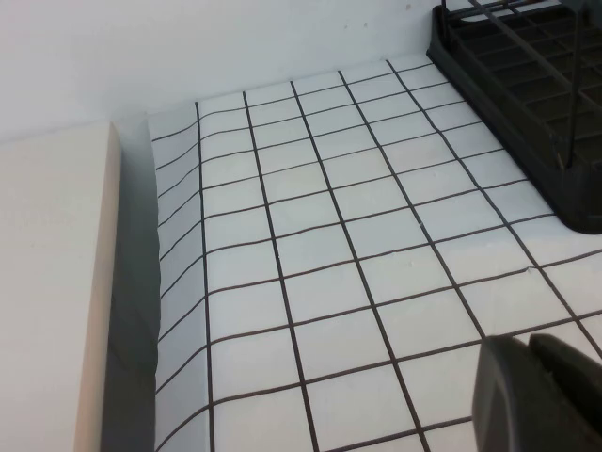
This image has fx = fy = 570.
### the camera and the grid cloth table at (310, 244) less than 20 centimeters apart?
no

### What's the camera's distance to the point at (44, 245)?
Roughly 40.4 centimeters from the viewpoint.

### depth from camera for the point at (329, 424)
About 27.9 centimeters.

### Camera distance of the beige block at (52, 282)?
I'd estimate 37.3 centimeters.

